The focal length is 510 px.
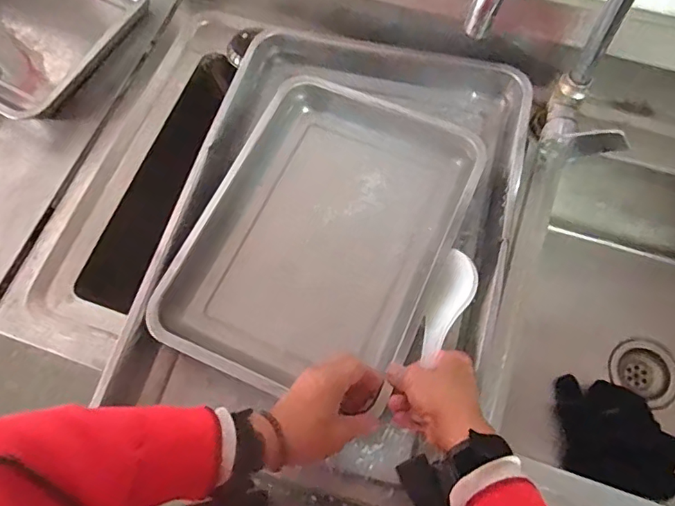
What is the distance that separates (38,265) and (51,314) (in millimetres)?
69

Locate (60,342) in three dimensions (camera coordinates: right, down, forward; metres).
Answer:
(-0.333, 0.108, 0.635)

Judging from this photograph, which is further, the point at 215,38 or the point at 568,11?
the point at 215,38

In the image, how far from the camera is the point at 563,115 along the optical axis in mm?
617

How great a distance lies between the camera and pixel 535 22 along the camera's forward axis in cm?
63.7

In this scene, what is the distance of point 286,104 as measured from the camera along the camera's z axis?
2.286 ft

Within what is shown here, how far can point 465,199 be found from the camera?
60.6 centimetres

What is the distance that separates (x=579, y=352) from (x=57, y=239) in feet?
2.612

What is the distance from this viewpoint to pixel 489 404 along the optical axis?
0.556 meters

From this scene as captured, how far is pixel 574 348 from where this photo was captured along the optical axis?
2.723 ft

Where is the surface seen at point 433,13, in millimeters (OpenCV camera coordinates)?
(132, -329, 695)

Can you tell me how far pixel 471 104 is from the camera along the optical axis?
69.3 cm

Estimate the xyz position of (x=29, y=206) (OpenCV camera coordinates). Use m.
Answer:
(-0.404, -0.061, 0.695)

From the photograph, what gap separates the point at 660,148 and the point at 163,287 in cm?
64.9

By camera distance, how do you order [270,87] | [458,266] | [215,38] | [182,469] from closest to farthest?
1. [182,469]
2. [458,266]
3. [270,87]
4. [215,38]

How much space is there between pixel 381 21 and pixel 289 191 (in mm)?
287

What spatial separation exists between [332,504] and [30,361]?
126.2cm

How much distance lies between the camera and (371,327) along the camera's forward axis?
0.600 meters

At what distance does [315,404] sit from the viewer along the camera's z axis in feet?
1.558

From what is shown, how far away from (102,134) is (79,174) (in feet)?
0.221

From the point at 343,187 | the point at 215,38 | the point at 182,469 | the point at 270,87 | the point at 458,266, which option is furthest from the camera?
the point at 215,38

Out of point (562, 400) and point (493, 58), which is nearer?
point (493, 58)
